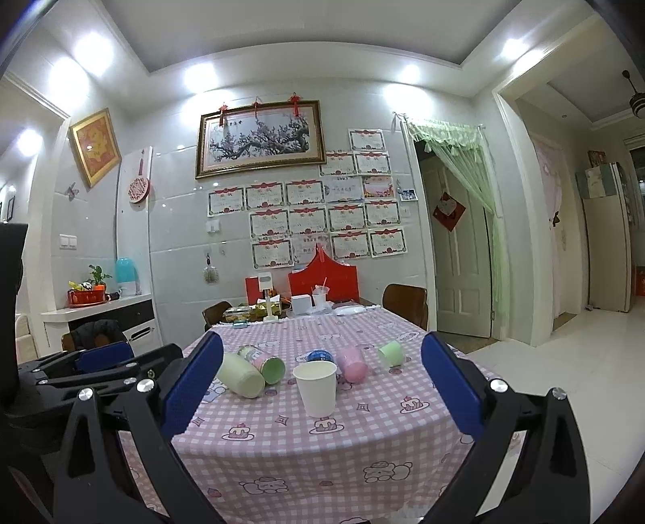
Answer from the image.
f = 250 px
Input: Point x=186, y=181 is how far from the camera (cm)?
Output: 159.9 centimeters
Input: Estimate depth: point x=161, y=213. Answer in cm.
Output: 157.9 centimeters
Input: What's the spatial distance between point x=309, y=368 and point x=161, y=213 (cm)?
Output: 176.5 centimeters
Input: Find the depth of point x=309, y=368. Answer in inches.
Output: 15.8 inches
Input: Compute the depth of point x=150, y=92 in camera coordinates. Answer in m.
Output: 1.351 meters
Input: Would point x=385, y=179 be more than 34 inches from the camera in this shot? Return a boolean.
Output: True
